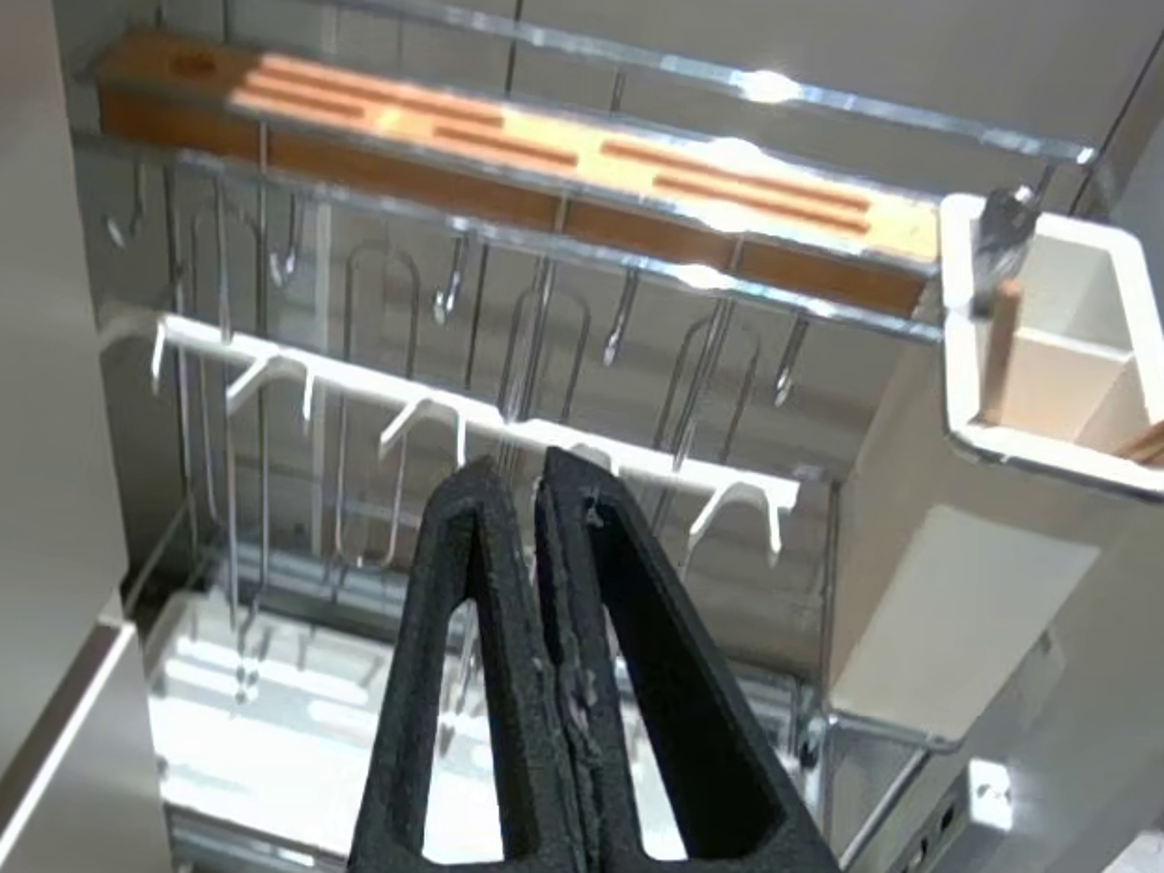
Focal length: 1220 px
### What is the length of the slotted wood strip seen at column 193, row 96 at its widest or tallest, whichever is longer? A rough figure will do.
35 centimeters

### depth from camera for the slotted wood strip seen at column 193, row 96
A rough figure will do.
50 centimeters

